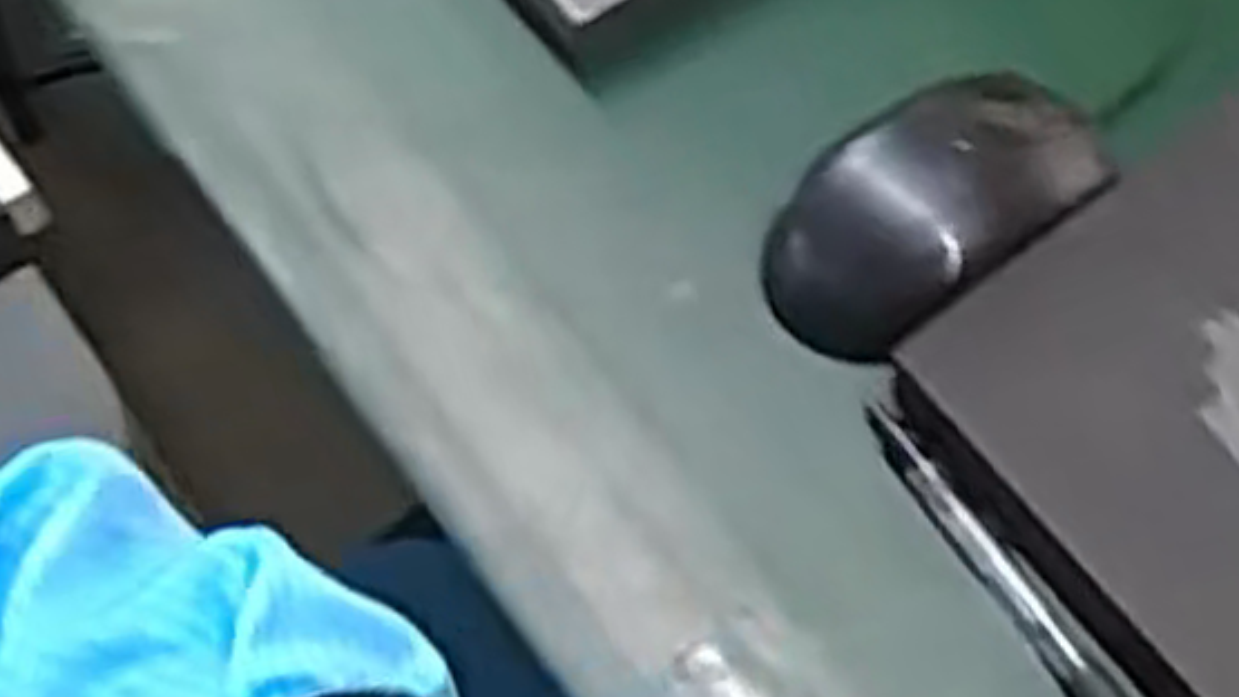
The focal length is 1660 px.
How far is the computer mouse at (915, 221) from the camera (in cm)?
48.8
